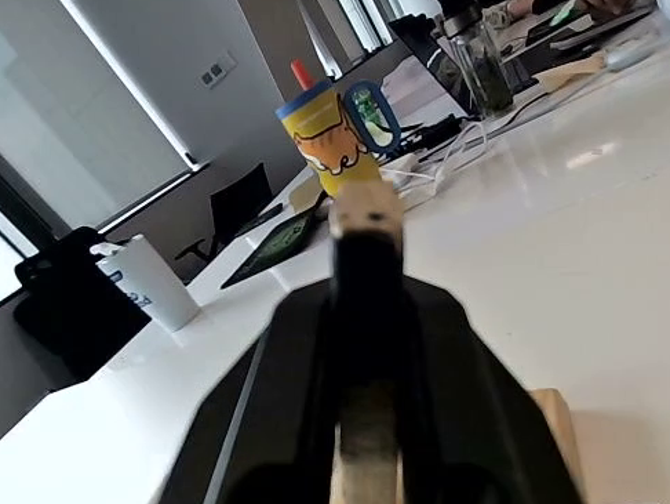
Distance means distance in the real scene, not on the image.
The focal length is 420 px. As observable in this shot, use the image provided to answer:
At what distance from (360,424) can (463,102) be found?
797 mm

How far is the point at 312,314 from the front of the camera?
0.08 meters

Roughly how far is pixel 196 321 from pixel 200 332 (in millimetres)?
75

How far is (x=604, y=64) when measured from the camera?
602 mm

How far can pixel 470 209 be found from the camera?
47.3 centimetres

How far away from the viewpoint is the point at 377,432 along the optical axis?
0.08 metres

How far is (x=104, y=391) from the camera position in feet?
2.29

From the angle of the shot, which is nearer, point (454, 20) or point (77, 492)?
point (77, 492)

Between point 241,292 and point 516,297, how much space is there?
52.9cm

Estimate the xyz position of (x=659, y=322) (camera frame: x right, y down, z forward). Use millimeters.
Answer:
(170, 37, 210)

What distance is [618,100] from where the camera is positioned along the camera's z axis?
49.6 centimetres

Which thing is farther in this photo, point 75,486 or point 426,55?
point 426,55

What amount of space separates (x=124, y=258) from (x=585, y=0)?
1011mm

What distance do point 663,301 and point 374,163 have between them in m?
0.41

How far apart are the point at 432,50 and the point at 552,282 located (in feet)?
2.00

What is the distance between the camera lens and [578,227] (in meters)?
0.32

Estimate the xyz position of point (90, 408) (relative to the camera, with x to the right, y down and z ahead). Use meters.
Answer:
(-0.377, 0.242, 0.656)

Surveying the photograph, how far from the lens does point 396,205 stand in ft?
0.25

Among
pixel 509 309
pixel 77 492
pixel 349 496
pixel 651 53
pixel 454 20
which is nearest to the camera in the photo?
pixel 349 496

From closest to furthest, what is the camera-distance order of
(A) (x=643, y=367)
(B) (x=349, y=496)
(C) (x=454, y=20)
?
(B) (x=349, y=496), (A) (x=643, y=367), (C) (x=454, y=20)

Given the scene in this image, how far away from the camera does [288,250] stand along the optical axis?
2.552ft

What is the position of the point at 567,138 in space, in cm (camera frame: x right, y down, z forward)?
(27.0, -13.1, 48.3)

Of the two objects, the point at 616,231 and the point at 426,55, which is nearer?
the point at 616,231
